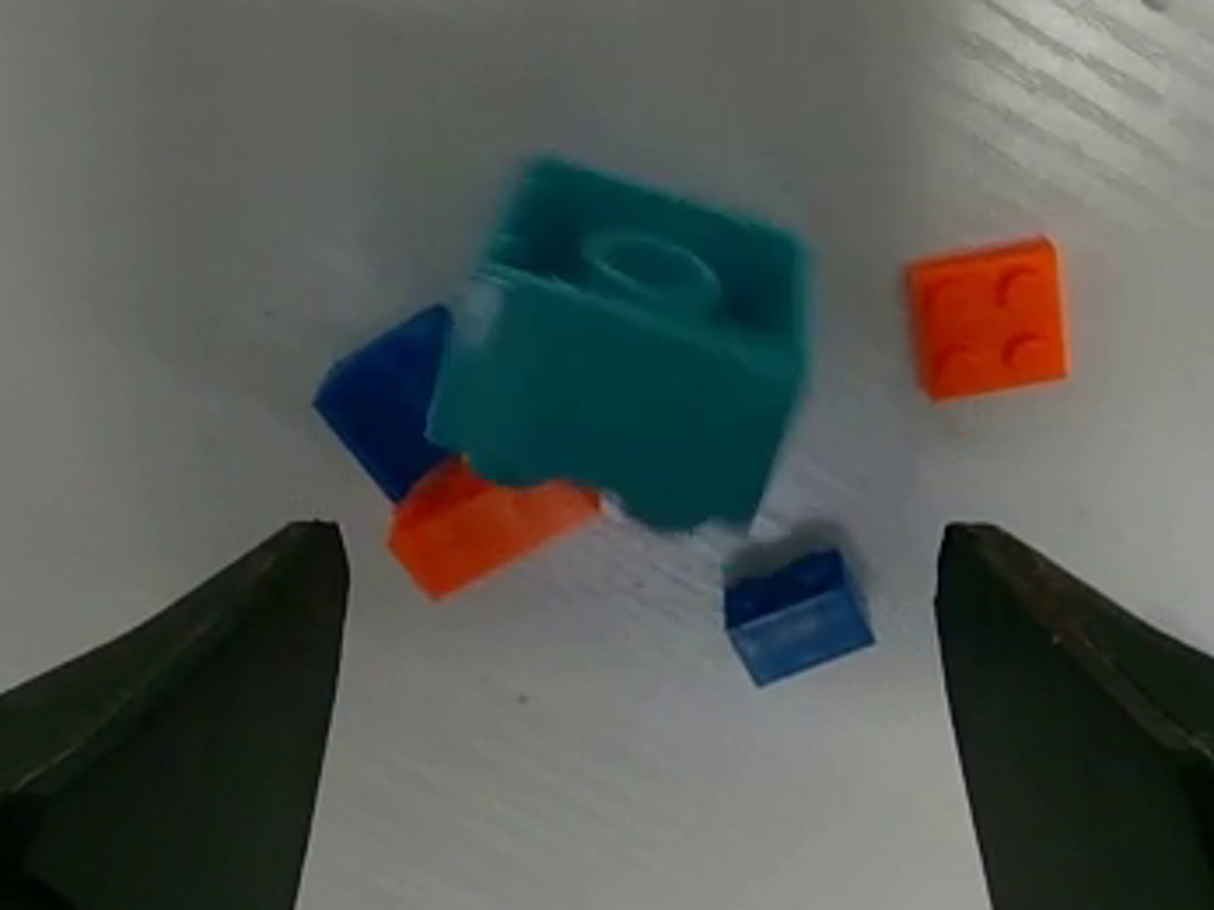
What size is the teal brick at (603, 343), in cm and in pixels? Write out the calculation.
Physical size ≈ 3.1 cm
Edges: (462, 299), (796, 404)
Size in the image = sqrt((796 - 462)^2 + (404 - 299)^2) = 350 px
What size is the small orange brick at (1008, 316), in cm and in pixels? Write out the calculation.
Physical size ≈ 1.6 cm
Edges: (915, 333), (1060, 308)
Size in the image = sqrt((1060 - 915)^2 + (333 - 308)^2) = 147 px
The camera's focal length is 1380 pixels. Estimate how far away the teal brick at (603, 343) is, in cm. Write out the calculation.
Distance = focal length * physical size / size in the image = 1380 * 3.1 / 350 = 12.2 cm
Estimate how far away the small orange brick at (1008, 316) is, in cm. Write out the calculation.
Distance = focal length * physical size / size in the image = 1380 * 1.6 / 147 = 15.0 cm
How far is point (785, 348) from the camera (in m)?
0.126
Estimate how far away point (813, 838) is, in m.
0.187
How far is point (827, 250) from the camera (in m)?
0.151
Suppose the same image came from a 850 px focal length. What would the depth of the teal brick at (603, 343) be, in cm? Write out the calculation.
Distance = focal length * physical size / size in the image = 850 * 3.1 / 350 = 7.5 cm
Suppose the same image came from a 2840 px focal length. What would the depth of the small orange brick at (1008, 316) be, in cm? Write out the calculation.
Distance = focal length * physical size / size in the image = 2840 * 1.6 / 147 = 30.9 cm
